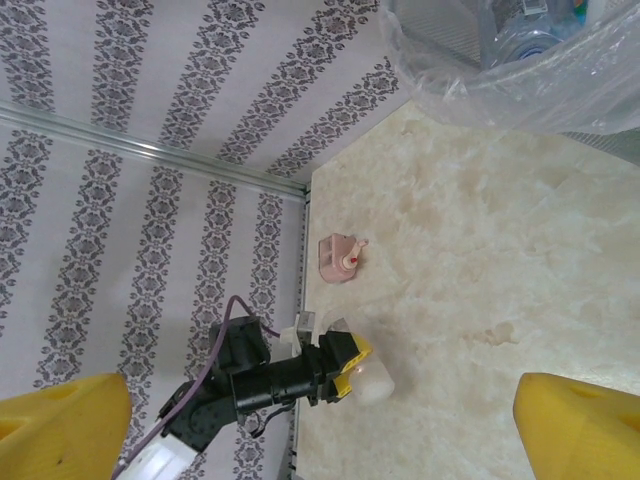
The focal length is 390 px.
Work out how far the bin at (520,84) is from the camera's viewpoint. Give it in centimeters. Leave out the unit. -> 18.8
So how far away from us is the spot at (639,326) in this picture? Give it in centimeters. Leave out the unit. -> 35.9
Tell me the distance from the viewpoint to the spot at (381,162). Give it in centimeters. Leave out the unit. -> 76.4
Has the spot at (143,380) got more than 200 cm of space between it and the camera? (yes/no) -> No
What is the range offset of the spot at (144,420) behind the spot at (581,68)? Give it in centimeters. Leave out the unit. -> 62.8
